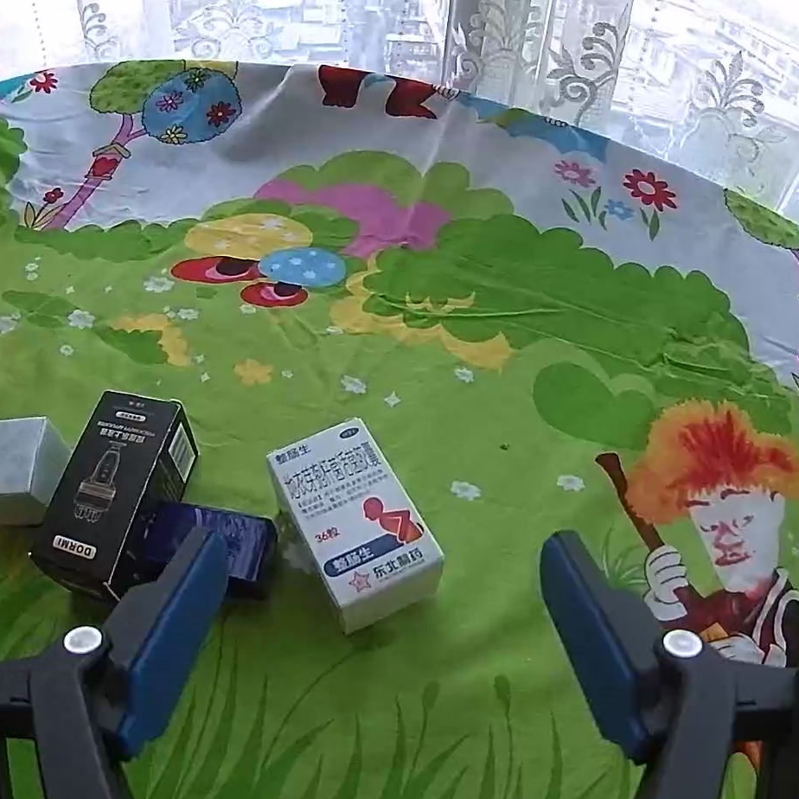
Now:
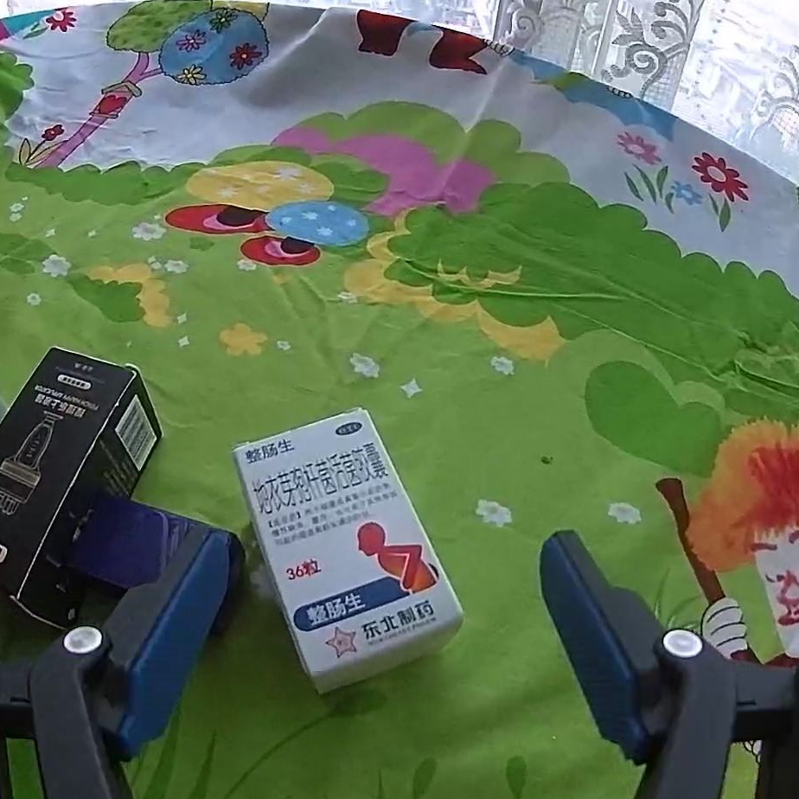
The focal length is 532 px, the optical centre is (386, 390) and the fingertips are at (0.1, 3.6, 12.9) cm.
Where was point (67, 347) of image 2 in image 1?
[116, 389]
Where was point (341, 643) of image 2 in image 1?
[359, 583]
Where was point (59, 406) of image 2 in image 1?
[121, 436]
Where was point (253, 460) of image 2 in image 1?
[282, 461]
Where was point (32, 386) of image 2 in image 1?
[95, 422]
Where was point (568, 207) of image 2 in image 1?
[513, 236]
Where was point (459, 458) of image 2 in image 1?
[435, 450]
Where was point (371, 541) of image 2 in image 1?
[373, 510]
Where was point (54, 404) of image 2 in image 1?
[117, 435]
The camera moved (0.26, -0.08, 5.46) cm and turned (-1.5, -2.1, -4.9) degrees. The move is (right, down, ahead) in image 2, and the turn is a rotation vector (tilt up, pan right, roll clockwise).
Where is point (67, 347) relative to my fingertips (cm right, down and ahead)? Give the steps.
Match in image 1: (116, 389)
Lens distortion: too large to triangulate
Depth by eye ~ 20.6 cm
Right of the camera ~ -14.2 cm
Down from the camera ~ -1.9 cm
Offset = (right, down, depth) - fingertips = (-14.2, -1.9, 20.6) - (0.1, 3.6, 12.9) = (-14.3, -5.5, 7.7) cm
Would the fingertips close on that exact spot? no
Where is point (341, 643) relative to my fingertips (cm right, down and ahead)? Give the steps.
Match in image 1: (359, 583)
Lens distortion: too large to triangulate
Depth by eye ~ 11.2 cm
Right of the camera ~ -1.0 cm
Down from the camera ~ 5.8 cm
Offset = (right, down, depth) - fingertips = (-1.0, 5.8, 11.2) - (0.1, 3.6, 12.9) = (-1.1, 2.2, -1.7) cm
Would the fingertips close on that exact spot? maybe
